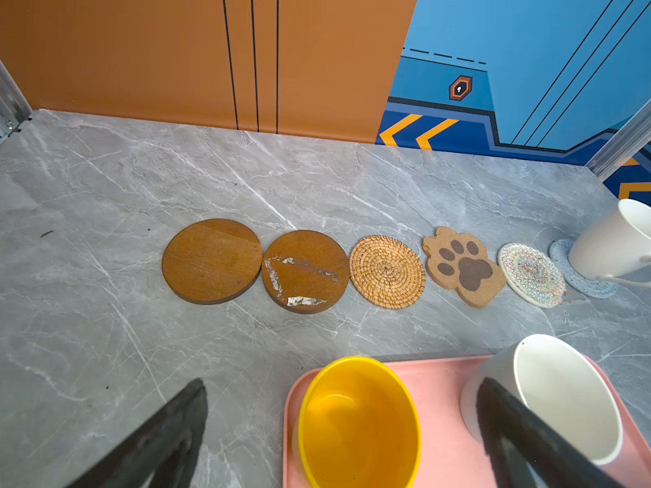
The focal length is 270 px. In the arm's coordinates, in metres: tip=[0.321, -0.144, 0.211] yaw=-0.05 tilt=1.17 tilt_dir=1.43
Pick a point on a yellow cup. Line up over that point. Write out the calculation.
Yellow cup: pixel (356, 436)
Where the gripper would land: (306, 435)
Error right in the picture: about 0.055 m
Error up in the picture: about 0.010 m
Picture right, in the arm's axes = (cos(yaw), sin(yaw)) = (cos(-0.05), sin(-0.05)) = (0.999, -0.050)
Picture up, in the arm's axes = (-sin(yaw), cos(yaw)) = (0.050, 0.999)
Move = error right * picture right + error up * picture up = 0.055 * (0.999, -0.050) + 0.010 * (0.050, 0.999) = (0.055, 0.007) m
New position = tip + move = (0.321, -0.144) + (0.055, 0.007) = (0.376, -0.137) m
Length of the move = sqrt(0.055^2 + 0.007^2) = 0.055 m
Already lined up (within 0.02 m)? 0.055 >= 0.02, so no
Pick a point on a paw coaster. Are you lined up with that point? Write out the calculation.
Paw coaster: pixel (459, 266)
Where the gripper would land: (306, 435)
Error right in the picture: about 0.216 m
Error up in the picture: about 0.201 m
Picture right, in the arm's axes = (cos(yaw), sin(yaw)) = (cos(-0.05), sin(-0.05)) = (0.999, -0.050)
Picture up, in the arm's axes = (-sin(yaw), cos(yaw)) = (0.050, 0.999)
Move = error right * picture right + error up * picture up = 0.216 * (0.999, -0.050) + 0.201 * (0.050, 0.999) = (0.226, 0.190) m
New position = tip + move = (0.321, -0.144) + (0.226, 0.190) = (0.547, 0.046) m
Length of the move = sqrt(0.226^2 + 0.190^2) = 0.295 m
Lined up (within 0.02 m)? 0.295 >= 0.02, so no
